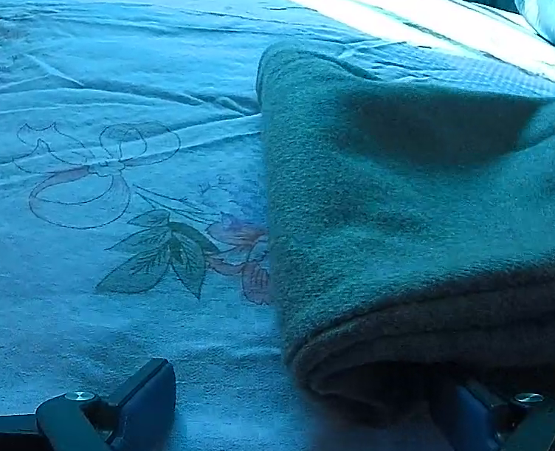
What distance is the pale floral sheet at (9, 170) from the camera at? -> Estimated at 0.249 m.
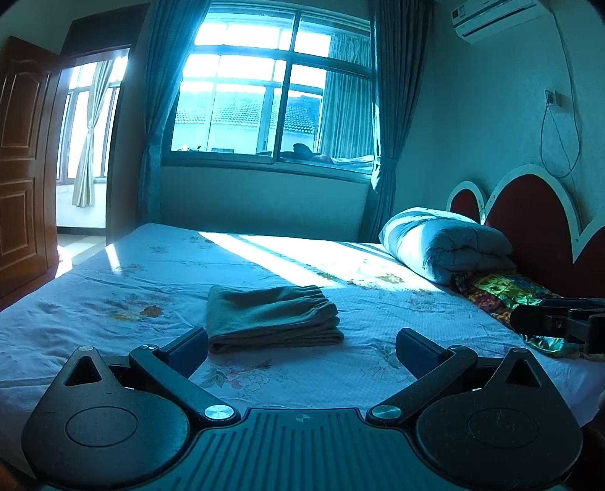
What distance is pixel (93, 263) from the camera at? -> Estimated at 0.798 m.
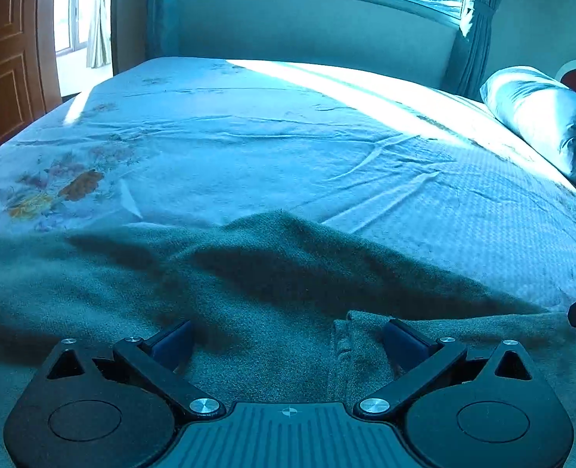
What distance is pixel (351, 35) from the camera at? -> Estimated at 1.244 m.
